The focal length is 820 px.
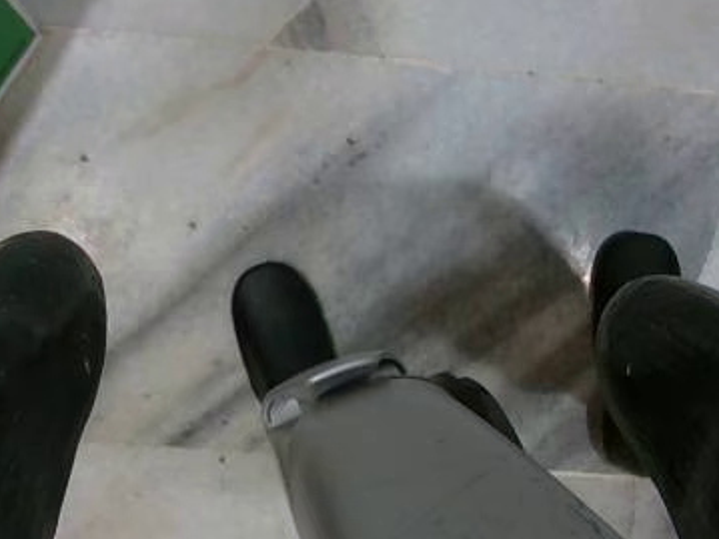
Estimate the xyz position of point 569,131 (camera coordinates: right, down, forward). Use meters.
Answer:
(0.165, -0.108, 0.649)

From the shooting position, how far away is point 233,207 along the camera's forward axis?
628 mm

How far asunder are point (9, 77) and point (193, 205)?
164 mm

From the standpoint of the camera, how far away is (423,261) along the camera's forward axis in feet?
2.14

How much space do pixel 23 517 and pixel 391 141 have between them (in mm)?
580

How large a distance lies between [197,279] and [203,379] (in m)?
0.08

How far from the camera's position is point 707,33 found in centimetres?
65.0

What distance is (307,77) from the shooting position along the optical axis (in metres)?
0.62

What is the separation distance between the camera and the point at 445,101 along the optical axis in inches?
25.01

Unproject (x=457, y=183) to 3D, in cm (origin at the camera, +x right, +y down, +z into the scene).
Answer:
(7.6, -6.7, 64.5)

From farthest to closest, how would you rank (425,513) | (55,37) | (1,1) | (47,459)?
(55,37), (1,1), (425,513), (47,459)

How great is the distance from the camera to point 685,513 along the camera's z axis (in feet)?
0.29

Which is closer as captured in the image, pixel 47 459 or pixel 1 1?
pixel 47 459

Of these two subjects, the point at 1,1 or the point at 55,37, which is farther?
the point at 55,37

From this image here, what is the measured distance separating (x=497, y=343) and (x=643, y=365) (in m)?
0.58

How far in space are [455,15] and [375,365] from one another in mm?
300

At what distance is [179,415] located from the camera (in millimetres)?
644

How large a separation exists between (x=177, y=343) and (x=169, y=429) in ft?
0.23

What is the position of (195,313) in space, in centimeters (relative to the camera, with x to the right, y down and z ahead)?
(-13.0, 3.5, 63.6)

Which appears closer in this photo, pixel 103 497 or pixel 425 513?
pixel 425 513

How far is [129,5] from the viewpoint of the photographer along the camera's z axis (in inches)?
23.46

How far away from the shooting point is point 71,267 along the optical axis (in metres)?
0.09

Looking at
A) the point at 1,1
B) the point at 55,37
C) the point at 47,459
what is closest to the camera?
the point at 47,459
